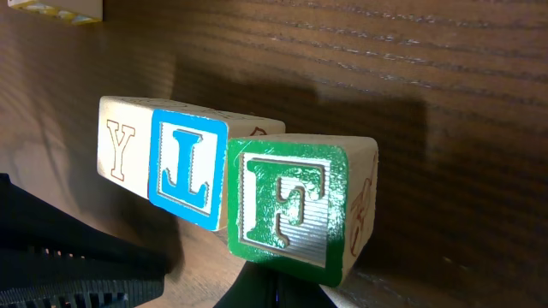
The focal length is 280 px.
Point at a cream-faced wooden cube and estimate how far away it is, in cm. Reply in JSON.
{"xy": [303, 175], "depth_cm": 5.6}
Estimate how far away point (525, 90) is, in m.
0.06
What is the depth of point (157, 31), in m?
0.12
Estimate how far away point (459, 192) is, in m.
0.07
